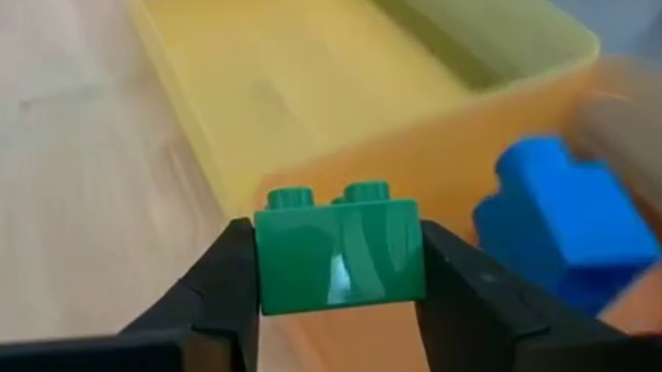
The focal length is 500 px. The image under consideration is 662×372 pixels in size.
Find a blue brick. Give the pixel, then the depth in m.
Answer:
(564,220), 0.172 m

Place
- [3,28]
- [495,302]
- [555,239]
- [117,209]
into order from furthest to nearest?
[3,28] > [117,209] > [555,239] > [495,302]

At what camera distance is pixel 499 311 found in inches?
2.74

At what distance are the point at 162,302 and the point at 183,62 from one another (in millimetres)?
265

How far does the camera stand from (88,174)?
244 millimetres

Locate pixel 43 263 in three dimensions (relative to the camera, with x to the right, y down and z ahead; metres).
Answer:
(-0.127, 0.034, 0.211)

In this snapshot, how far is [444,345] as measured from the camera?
86mm

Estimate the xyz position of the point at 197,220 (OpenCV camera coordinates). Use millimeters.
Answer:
(-64, 16, 233)

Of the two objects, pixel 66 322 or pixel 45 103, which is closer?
pixel 66 322

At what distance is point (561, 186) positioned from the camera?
7.13 inches

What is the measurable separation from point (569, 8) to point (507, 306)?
7.601 feet

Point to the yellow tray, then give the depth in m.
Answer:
[318, 33], 0.335 m

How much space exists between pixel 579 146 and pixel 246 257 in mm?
217

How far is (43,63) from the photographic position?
0.295 metres

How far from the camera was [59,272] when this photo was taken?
8.22 inches

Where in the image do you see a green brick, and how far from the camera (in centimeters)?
(340,252), 9.8 centimeters

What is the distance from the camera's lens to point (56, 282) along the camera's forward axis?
0.677ft

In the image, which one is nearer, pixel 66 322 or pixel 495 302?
pixel 495 302

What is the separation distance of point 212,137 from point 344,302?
0.626 feet

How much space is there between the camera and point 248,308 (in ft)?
0.251
